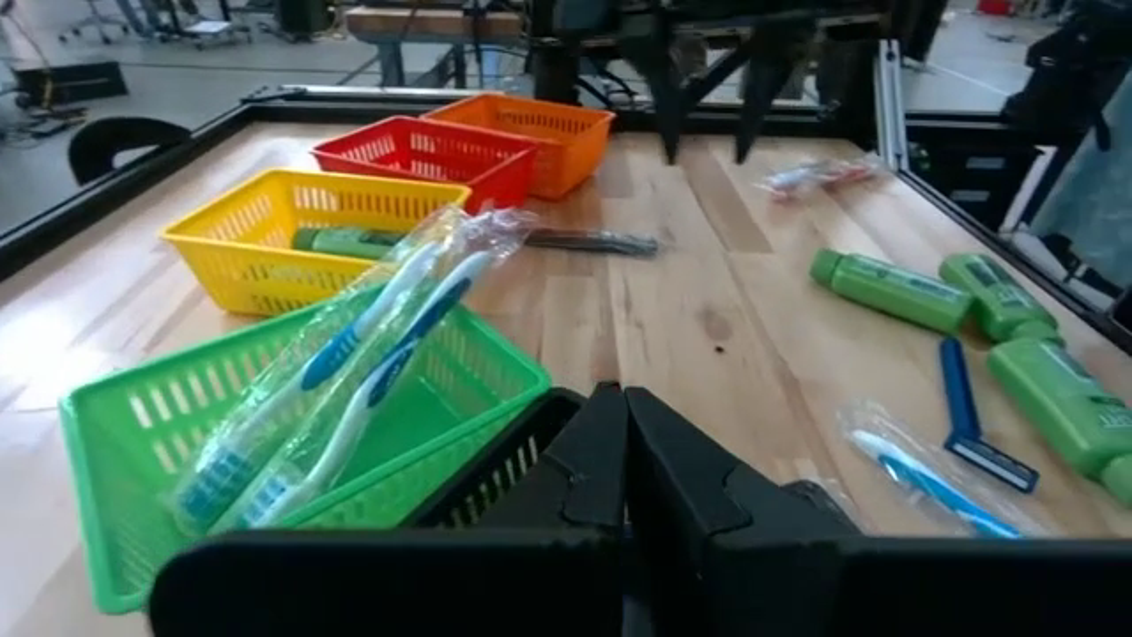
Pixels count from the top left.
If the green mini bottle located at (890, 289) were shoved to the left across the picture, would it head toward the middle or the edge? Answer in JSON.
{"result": "the middle"}
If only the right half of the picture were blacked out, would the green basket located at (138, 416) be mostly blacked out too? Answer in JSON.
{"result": "no"}
